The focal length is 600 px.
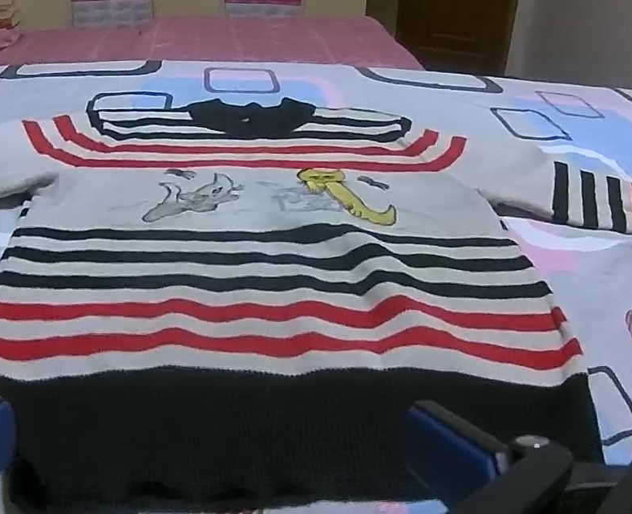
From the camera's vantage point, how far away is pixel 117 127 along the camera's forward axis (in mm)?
621

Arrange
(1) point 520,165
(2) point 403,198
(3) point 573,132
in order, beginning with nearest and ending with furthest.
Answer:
(2) point 403,198 < (1) point 520,165 < (3) point 573,132

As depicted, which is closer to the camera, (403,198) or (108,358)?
(108,358)

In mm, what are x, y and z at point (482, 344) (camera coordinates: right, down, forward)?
(112, 57, 386)

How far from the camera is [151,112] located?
656 millimetres

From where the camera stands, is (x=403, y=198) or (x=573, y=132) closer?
(x=403, y=198)

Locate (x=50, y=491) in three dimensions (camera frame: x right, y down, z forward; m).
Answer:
(-0.124, 0.115, 0.252)

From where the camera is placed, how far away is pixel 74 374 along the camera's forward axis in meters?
0.317

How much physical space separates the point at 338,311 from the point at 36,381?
19.8 cm

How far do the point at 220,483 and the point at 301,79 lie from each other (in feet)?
2.149

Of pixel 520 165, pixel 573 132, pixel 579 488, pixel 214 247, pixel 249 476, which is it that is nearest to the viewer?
pixel 579 488

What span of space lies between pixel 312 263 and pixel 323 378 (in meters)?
0.125

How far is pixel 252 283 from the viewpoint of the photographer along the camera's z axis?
16.25 inches

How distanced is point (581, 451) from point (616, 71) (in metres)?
2.906

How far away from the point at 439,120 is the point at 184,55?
3.738ft

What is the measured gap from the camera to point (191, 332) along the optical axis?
36.1cm

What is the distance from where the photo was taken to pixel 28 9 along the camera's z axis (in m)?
2.365

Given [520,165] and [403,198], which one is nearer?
[403,198]

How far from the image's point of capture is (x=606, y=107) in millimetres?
930

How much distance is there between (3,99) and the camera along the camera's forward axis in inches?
26.21

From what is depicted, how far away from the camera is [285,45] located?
1.842m

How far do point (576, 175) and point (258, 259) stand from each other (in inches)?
16.99

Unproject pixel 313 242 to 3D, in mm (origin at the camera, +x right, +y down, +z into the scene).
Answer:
(-1, -12, 471)
